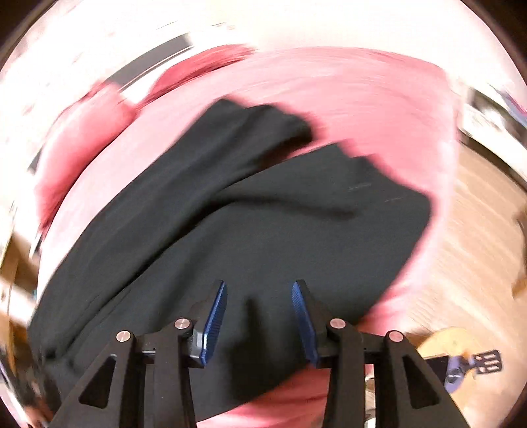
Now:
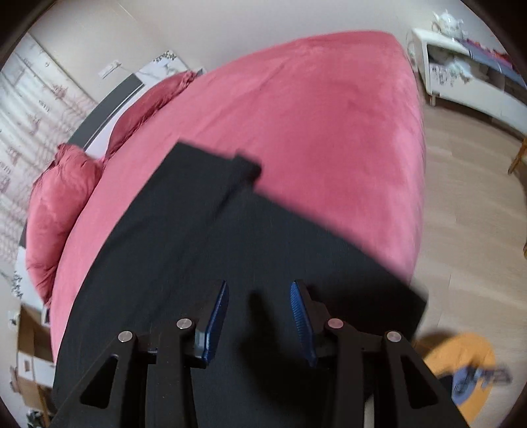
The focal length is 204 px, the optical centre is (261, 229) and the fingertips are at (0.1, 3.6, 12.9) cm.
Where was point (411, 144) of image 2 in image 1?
[453, 159]
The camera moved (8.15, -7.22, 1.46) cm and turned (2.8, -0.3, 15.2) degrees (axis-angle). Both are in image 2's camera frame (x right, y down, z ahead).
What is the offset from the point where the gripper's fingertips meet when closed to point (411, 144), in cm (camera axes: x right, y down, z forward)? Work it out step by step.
Match in image 1: (453, 159)
Lens distortion: too large to triangulate
Depth ~ 18.0 cm
Right of the camera ~ 18.3 cm
Down from the camera ~ -10.4 cm
From the fingertips = (right, down, depth) - fingertips = (18.3, -10.4, 18.0) - (0.1, 3.6, 12.9) = (18.2, -14.0, 5.1) cm
Between the fingers? no
